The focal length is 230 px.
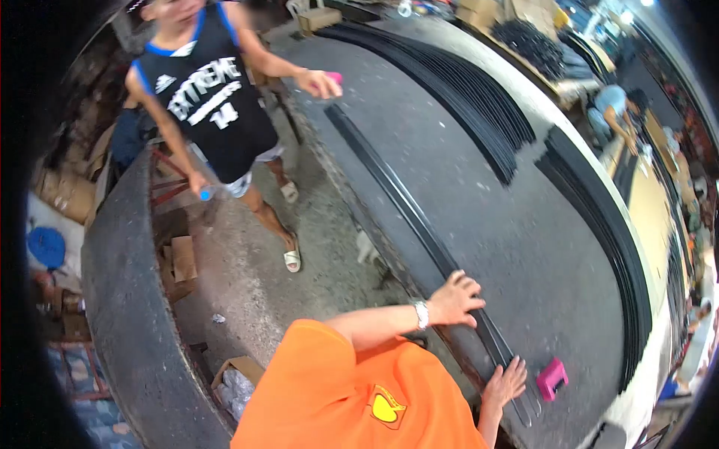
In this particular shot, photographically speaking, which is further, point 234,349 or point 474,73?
point 234,349

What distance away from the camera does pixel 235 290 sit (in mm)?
1268

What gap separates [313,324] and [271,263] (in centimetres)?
119.0

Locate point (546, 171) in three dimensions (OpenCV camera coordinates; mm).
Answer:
(619, -225, 675)

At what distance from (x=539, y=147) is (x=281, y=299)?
1.535 m

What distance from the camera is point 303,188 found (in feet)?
4.844

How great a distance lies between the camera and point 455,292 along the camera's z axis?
1.639 feet

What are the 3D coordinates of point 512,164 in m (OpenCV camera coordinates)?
(0.438, -0.225, 0.657)

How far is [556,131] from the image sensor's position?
2.433 feet

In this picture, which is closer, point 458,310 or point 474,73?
point 458,310

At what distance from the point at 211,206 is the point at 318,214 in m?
0.866

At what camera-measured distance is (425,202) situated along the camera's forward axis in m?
0.611

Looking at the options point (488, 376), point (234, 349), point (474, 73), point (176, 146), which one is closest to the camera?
point (488, 376)

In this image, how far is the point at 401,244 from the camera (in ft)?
1.885

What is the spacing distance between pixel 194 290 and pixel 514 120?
1986mm

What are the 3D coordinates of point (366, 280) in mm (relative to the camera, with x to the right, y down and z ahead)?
(-83, 293, 1362)

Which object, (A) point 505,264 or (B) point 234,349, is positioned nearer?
(A) point 505,264

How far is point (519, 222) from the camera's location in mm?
618

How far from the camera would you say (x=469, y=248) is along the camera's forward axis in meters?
0.582

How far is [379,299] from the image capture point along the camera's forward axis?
51.99 inches

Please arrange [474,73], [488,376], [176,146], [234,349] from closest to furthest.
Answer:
[488,376] → [176,146] → [474,73] → [234,349]

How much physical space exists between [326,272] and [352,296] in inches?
8.27

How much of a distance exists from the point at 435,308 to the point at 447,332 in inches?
4.78
